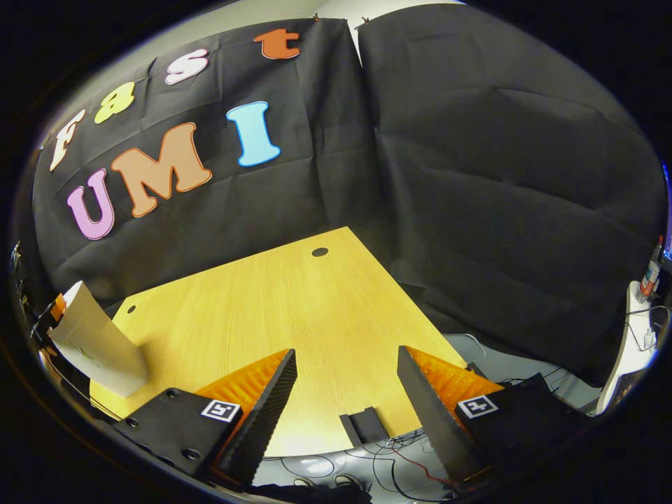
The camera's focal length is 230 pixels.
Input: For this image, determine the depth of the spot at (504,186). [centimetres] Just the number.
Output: 53
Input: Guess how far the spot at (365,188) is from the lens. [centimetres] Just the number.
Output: 103
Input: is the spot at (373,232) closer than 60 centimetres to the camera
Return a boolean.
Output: False
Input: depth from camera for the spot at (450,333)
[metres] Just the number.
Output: 1.00
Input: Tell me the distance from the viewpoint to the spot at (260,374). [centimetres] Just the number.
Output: 11
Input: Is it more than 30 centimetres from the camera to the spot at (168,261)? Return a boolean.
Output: True
